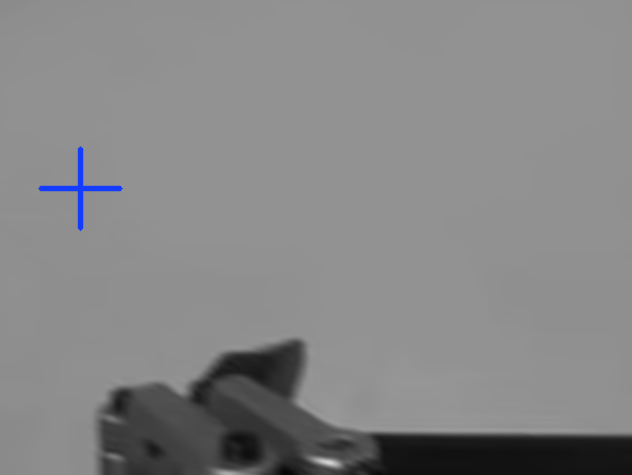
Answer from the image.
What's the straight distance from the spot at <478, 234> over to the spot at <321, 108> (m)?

0.120 metres

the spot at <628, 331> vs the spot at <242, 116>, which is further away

The spot at <242, 116>

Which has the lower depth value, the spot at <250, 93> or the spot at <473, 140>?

The spot at <473, 140>

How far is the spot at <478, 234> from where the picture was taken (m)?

0.333 metres

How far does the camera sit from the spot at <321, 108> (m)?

0.416 metres

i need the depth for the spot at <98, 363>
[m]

0.342 metres

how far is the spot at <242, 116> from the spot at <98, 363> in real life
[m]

0.143 metres

